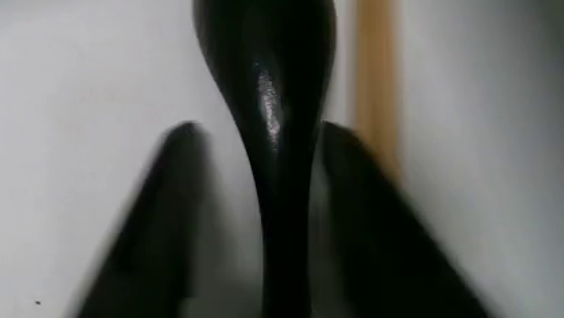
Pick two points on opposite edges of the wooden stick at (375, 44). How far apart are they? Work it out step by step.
True span ≈ 1.1 cm
Edge pixels: (356, 44), (394, 44)
Span in the image = 394 − 356 = 38 px
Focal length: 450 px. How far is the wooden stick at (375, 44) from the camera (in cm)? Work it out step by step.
Distance from the camera = focal length × true span ÷ span in the image = 450 × 1.1 ÷ 38 = 13.0 cm
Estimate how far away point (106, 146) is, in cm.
12.7
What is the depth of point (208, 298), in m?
0.125
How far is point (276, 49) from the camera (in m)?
0.113
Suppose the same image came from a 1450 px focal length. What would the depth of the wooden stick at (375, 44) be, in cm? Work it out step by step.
Distance from the camera = focal length × true span ÷ span in the image = 1450 × 1.1 ÷ 38 = 42.0 cm
